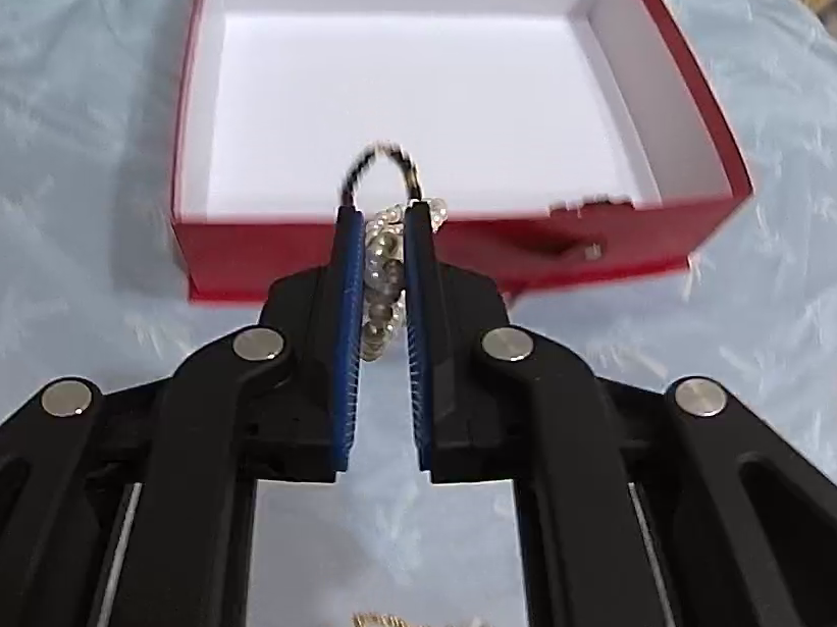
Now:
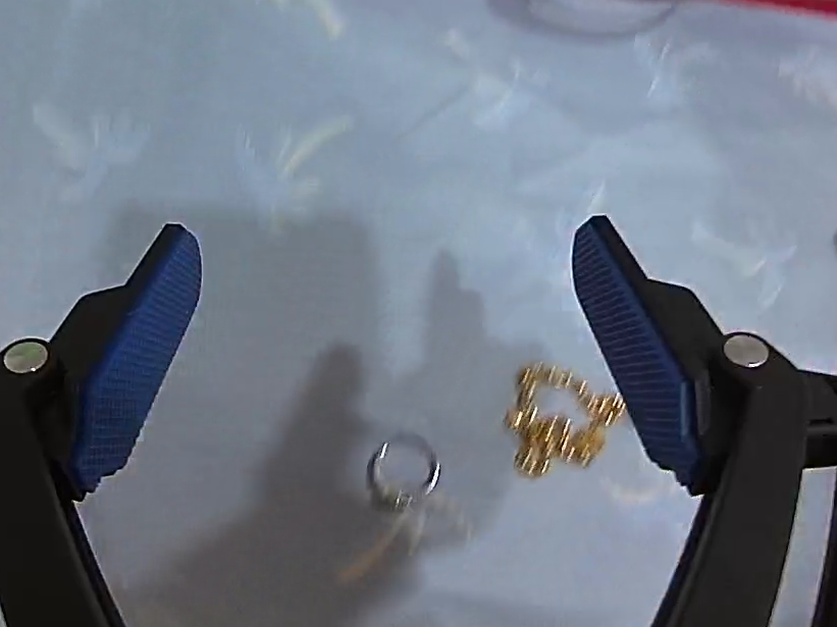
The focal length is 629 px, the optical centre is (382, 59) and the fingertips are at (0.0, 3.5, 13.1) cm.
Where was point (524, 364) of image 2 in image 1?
[356, 611]
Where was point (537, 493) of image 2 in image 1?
out of view
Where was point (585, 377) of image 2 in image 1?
[404, 619]
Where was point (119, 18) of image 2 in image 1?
[35, 356]
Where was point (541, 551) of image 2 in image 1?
out of view
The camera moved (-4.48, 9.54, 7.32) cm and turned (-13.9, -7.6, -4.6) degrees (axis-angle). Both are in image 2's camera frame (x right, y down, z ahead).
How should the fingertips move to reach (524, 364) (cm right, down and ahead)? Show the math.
Match in image 1: (356, 611)
Lens distortion: too large to triangulate
Estimated depth ≈ 18.5 cm
Right of the camera ≈ 4.7 cm
Down from the camera ≈ 10.0 cm
Offset = (right, down, depth) − fingertips = (4.7, 10.0, 18.5) − (0.0, 3.5, 13.1) = (4.7, 6.5, 5.4) cm
Would the fingertips close on that exact spot? no
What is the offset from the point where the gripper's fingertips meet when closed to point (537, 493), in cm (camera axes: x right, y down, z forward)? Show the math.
Match in image 1: out of view, so can't triangulate
Estimated depth ≈ 15.8 cm
Right of the camera ≈ 4.9 cm
Down from the camera ≈ 13.6 cm
Offset = (right, down, depth) − fingertips = (4.9, 13.6, 15.8) − (0.0, 3.5, 13.1) = (4.9, 10.1, 2.7) cm
Would the fingertips close on that exact spot? no
